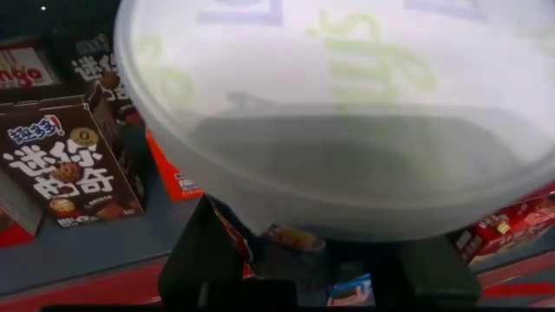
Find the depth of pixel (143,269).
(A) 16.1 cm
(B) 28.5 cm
B
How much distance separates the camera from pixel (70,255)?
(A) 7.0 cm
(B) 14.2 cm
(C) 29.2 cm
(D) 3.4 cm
C
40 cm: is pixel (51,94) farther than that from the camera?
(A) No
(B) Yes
A
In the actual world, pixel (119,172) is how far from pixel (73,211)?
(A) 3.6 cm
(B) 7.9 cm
B
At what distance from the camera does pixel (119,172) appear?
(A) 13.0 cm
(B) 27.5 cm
B
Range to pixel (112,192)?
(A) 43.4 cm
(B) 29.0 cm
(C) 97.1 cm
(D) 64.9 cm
B
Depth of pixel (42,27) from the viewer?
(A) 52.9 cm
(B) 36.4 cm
B
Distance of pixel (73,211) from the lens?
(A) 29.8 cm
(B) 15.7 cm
A
